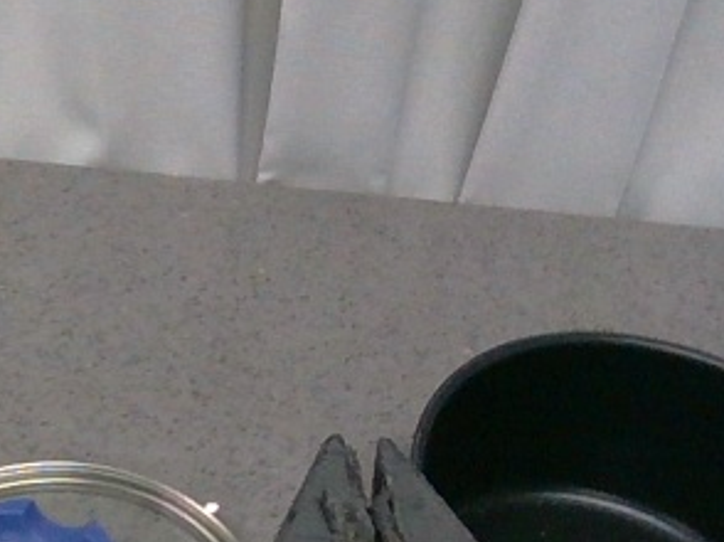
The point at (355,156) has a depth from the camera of 60.0 cm.
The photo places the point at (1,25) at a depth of 55.1 cm.
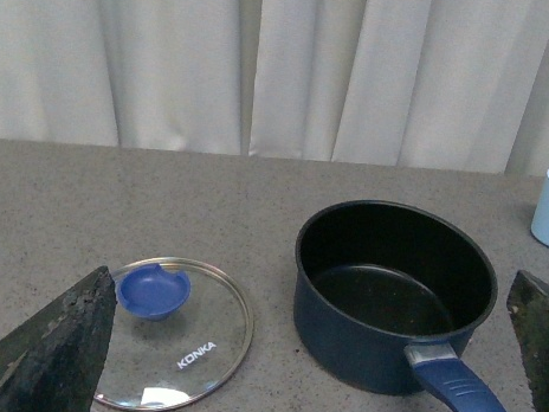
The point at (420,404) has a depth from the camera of 38.9 cm.
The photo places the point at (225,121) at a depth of 67.9 cm.
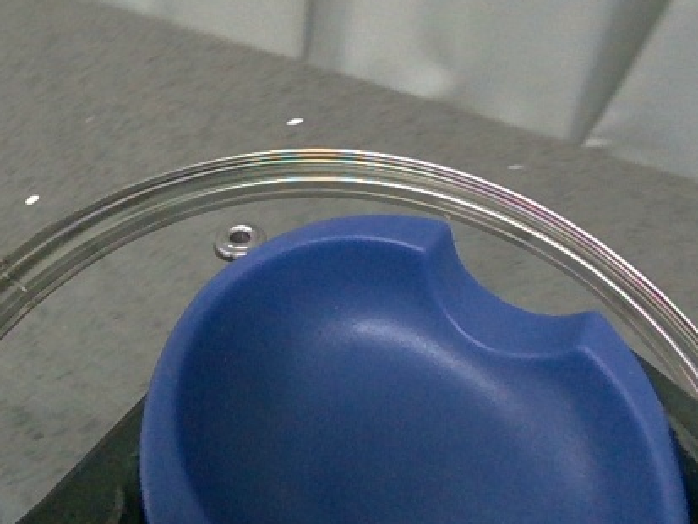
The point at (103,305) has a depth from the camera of 30.3 cm.
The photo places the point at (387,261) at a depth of 8.2 cm.
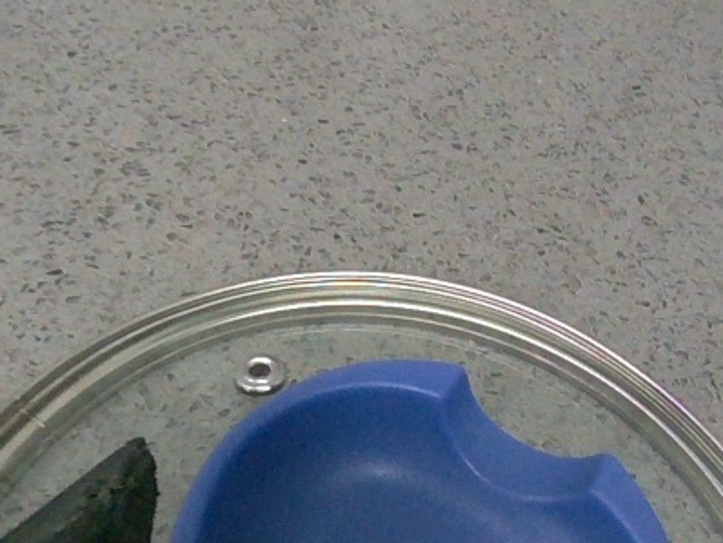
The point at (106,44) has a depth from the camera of 23.1 cm.
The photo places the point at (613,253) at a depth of 19.6 cm.
